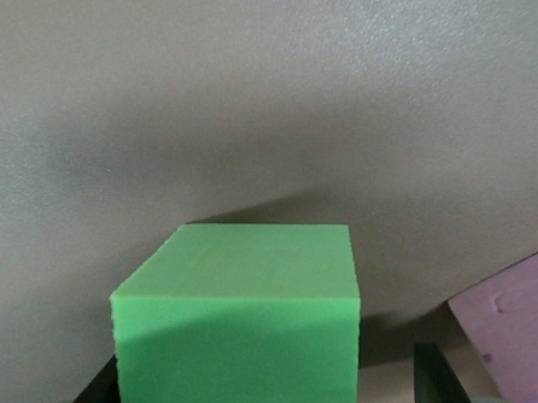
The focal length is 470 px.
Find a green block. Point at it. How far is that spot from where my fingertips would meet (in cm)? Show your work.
Where the fingertips would meet: at (280, 351), depth ≈ 16.4 cm
Green block: at (238, 321), depth ≈ 10.9 cm
Forward = object depth − fingertip depth = 10.9 − 16.4 = -5.5 cm
Right of the fingertips ≈ -0.6 cm
Down from the fingertips ≈ -2.7 cm
Total distance = √(forward² + right² + down²) = √((-5.5)² + (-0.6)² + (-2.7)²) = 6.2 cm
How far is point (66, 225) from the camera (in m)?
0.17
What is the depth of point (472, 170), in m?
0.16
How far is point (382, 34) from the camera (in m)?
0.15
